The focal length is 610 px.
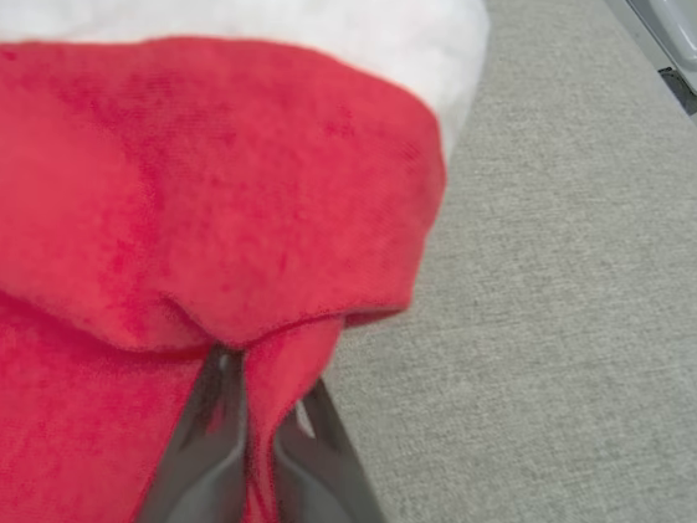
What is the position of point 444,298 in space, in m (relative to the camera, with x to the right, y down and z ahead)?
(0.027, 0.011, 0.184)

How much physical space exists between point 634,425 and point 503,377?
0.04 m

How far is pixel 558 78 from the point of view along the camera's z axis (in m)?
0.26

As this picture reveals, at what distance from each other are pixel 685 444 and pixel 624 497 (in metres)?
0.03

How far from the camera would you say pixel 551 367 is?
18.2 cm

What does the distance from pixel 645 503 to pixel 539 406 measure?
35 mm

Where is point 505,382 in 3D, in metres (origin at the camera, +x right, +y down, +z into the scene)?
(0.042, 0.033, 0.175)

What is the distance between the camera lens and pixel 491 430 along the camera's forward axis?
16.7 centimetres

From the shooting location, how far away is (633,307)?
203 mm

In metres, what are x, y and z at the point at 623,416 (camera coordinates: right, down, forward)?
(0.074, 0.043, 0.180)

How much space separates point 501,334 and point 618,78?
0.453 ft

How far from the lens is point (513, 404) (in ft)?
0.57

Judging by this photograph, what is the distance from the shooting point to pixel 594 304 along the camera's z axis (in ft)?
0.65

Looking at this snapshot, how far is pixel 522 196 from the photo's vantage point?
0.21 meters

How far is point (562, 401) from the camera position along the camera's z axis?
0.18m

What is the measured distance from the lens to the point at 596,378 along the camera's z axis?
0.606 feet
